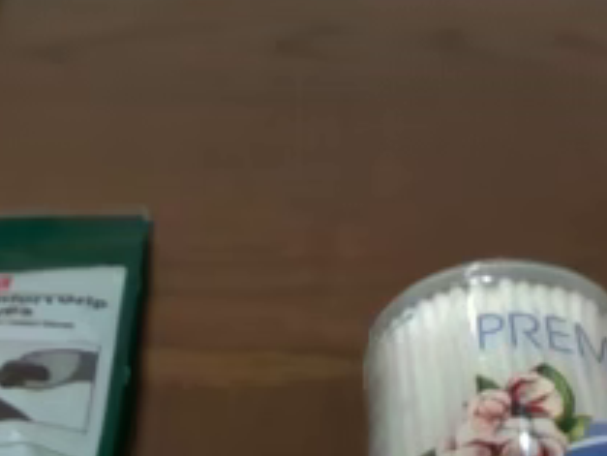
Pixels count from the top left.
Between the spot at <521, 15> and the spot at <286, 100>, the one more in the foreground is the spot at <286, 100>.
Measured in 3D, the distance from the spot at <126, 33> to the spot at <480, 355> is 363 millimeters.
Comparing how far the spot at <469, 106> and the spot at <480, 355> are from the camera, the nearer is the spot at <480, 355>.
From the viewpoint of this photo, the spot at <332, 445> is 311 millimeters away.
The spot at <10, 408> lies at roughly 292 millimeters from the camera.
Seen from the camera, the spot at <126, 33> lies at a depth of 539 millimeters.
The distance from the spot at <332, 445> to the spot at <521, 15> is 353 millimeters.
